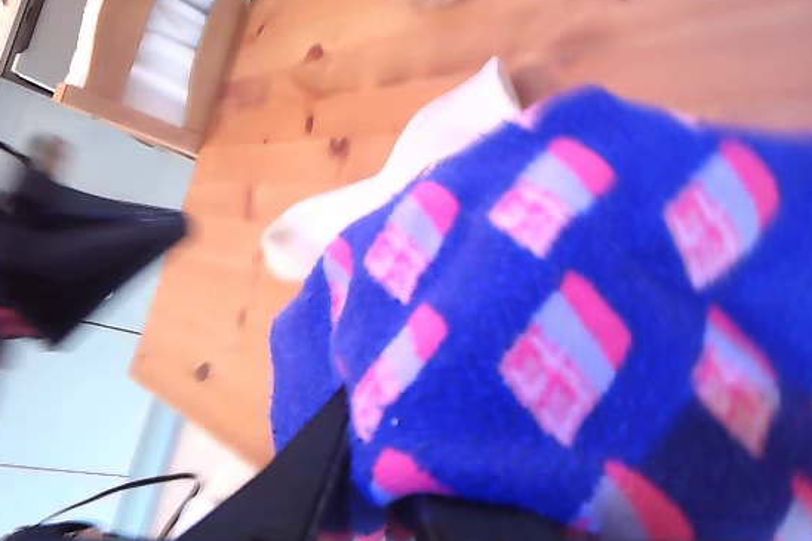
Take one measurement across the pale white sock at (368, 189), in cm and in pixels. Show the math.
True span ≈ 22.2 cm
Endpoints: (267, 265), (509, 83)
Span in pixels = √((509 − 267)² + (265 − 83)²) = 303 px
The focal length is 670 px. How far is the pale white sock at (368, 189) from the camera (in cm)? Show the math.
Depth = focal length × true span ÷ span in pixels = 670 × 22.2 ÷ 303 = 49.1 cm
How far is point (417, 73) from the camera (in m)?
0.580
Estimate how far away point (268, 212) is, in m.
0.718
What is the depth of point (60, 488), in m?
2.113
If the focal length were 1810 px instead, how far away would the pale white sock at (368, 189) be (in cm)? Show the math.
Depth = focal length × true span ÷ span in pixels = 1810 × 22.2 ÷ 303 = 132.6 cm
